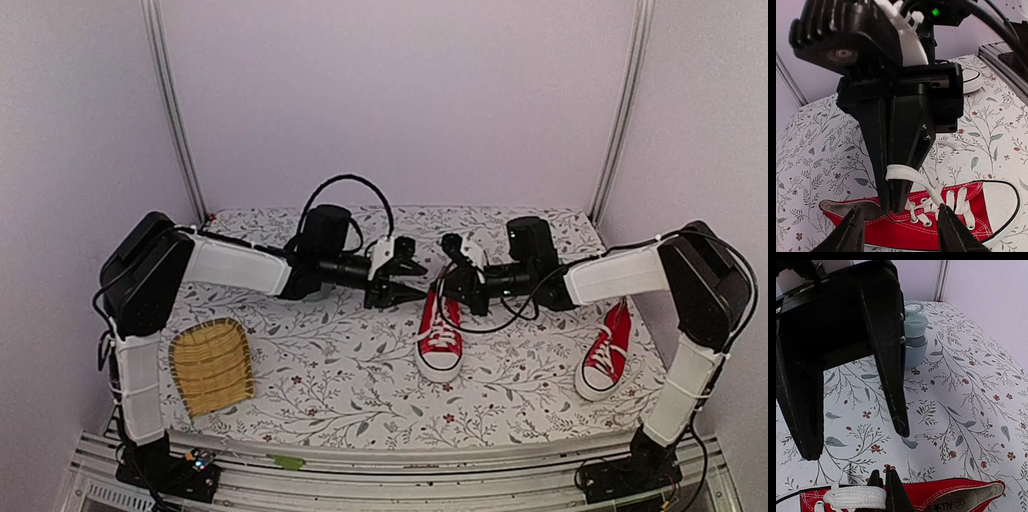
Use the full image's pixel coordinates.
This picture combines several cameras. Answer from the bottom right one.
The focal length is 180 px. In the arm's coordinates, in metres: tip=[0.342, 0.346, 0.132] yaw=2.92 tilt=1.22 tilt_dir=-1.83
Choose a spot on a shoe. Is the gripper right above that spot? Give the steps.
Shoe: at (949, 499)
Spot straight below the gripper: (876, 502)
Gap right in the image ~ 0.082 m
Gap up in the image ~ -0.006 m
Image right, in the arm's axes = (cos(yaw), sin(yaw)) = (cos(2.92), sin(2.92)) = (-0.976, 0.220)
Image up, in the arm's axes = (-sin(yaw), cos(yaw)) = (-0.220, -0.976)
Move = gap right * image right + gap up * image up = 0.082 * (-0.976, 0.220) + (-0.006) * (-0.220, -0.976) = (-0.079, 0.024) m
New position = tip + move = (0.342, 0.346) + (-0.079, 0.024) = (0.263, 0.370) m
Length of the move = sqrt((-0.079)**2 + 0.024**2) = 0.083 m
Lined up (within 0.02 m)? 0.083 >= 0.02, so no
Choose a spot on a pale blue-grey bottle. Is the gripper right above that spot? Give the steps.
Pale blue-grey bottle: at (915, 333)
Spot straight below the gripper: (876, 502)
Gap right in the image ~ 0.061 m
Gap up in the image ~ 0.235 m
Image right, in the arm's axes = (cos(yaw), sin(yaw)) = (cos(2.92), sin(2.92)) = (-0.976, 0.220)
Image up, in the arm's axes = (-sin(yaw), cos(yaw)) = (-0.220, -0.976)
Move = gap right * image right + gap up * image up = 0.061 * (-0.976, 0.220) + 0.235 * (-0.220, -0.976) = (-0.111, -0.216) m
New position = tip + move = (0.342, 0.346) + (-0.111, -0.216) = (0.231, 0.130) m
Length of the move = sqrt((-0.111)**2 + (-0.216)**2) = 0.243 m
Lined up (within 0.02 m)? 0.243 >= 0.02, so no
